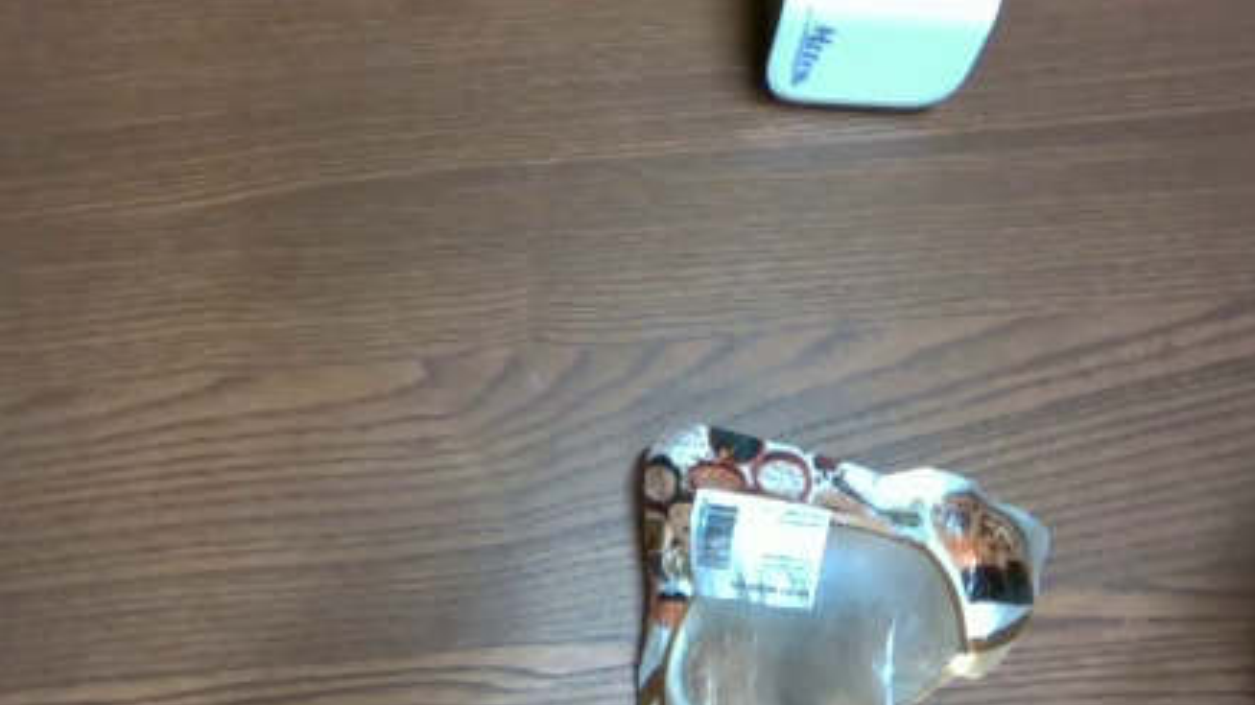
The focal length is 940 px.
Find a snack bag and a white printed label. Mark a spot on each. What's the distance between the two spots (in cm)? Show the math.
Snack bag: at (841, 597), depth ≈ 31.2 cm
White printed label: at (758, 536), depth ≈ 32.5 cm
Gap in the image plane ≈ 3.2 cm
Depth gap = 32.5 - 31.2 = 1.3 cm
Distance = sqrt(gap in the image plane^2 + depth gap^2) = sqrt(3.2^2 + 1.3^2) = 3.5 cm
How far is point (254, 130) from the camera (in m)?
0.422
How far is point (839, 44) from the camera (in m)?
0.394
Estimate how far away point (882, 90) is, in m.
0.417
